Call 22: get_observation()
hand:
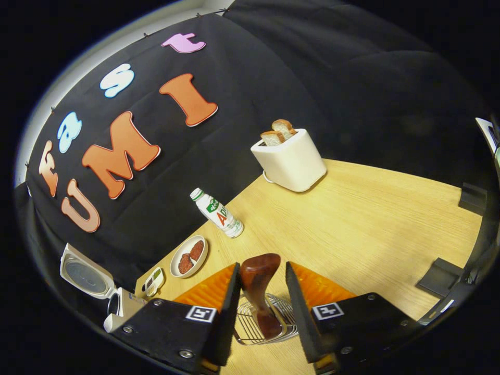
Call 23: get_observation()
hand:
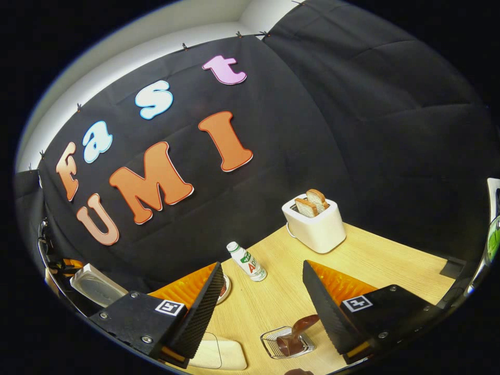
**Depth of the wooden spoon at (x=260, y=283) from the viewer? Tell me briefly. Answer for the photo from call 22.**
11 centimeters.

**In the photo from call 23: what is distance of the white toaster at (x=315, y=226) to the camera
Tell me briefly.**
43 centimeters or so.

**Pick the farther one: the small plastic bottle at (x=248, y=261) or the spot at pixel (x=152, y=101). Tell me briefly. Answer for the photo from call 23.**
Probably the spot at pixel (x=152, y=101).

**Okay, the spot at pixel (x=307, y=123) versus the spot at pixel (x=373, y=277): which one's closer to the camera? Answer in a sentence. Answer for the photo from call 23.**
That's the spot at pixel (x=373, y=277).

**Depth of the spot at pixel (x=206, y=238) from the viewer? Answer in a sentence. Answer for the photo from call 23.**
The depth is 79 centimeters.

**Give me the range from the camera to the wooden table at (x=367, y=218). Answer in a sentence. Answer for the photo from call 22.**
It's roughly 25 centimeters from the lens.

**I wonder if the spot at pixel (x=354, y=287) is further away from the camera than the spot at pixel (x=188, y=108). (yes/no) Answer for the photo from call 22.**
no

